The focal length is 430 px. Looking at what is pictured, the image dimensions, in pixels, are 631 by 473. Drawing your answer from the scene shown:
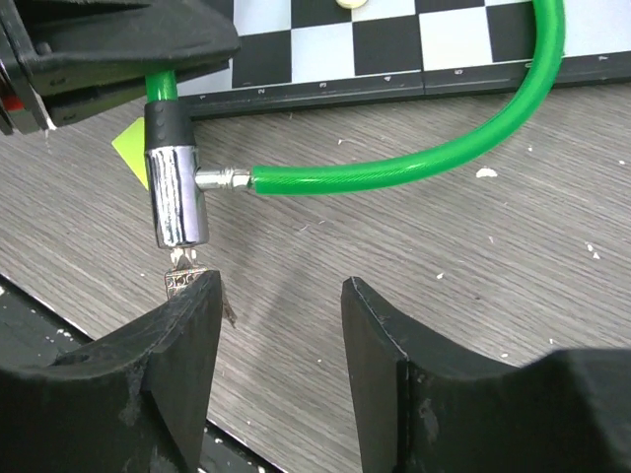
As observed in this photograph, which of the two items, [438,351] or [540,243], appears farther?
[540,243]

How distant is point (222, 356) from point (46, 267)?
0.421 feet

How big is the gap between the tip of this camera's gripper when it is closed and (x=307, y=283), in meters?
0.088

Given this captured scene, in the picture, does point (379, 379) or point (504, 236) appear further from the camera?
point (504, 236)

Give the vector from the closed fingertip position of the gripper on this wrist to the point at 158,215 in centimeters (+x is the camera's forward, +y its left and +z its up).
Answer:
(0.8, 4.7, 2.5)

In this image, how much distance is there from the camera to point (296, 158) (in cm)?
25.3

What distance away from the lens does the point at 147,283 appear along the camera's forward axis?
246mm

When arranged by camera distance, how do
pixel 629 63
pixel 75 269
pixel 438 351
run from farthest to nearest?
pixel 75 269, pixel 629 63, pixel 438 351

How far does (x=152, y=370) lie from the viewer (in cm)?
7.2

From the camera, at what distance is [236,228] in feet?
0.814

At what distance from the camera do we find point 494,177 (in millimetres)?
238

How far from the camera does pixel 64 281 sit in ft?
0.829

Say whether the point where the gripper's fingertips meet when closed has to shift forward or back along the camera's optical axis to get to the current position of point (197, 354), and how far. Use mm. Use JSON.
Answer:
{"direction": "back", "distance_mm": 42}

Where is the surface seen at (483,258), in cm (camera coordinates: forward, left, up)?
(22.9, -8.8, -1.2)

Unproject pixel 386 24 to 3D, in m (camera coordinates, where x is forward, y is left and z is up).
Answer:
(0.242, -0.040, 0.120)

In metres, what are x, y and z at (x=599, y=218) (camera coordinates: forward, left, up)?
(0.228, -0.146, 0.009)

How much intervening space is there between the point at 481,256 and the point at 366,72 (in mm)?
118

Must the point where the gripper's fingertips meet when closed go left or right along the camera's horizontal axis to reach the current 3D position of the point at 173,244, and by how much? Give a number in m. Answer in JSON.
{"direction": "left", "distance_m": 0.041}

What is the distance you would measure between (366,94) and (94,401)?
215mm

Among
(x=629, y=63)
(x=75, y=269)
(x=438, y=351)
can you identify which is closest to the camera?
(x=438, y=351)

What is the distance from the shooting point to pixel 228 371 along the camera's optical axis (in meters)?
0.230

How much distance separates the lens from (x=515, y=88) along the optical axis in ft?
0.749

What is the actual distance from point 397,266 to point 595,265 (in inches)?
3.84

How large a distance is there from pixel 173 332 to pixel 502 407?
0.222 ft

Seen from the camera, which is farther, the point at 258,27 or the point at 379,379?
the point at 258,27

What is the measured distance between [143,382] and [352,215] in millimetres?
185

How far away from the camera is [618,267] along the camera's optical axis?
22.1cm
